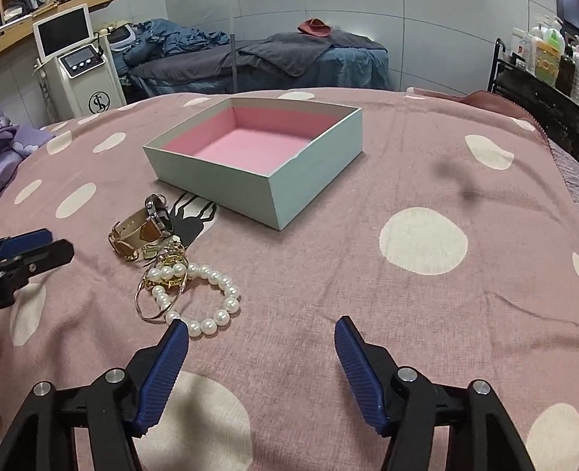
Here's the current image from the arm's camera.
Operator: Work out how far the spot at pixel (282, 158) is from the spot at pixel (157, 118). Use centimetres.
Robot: 33 centimetres
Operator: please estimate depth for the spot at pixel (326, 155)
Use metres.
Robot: 0.23 metres
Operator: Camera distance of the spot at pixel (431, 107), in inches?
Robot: 13 inches
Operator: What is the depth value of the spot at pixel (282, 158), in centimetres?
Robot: 29 centimetres
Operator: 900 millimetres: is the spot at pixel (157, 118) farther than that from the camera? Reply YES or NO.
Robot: NO
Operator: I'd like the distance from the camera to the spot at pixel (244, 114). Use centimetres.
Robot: 36 centimetres
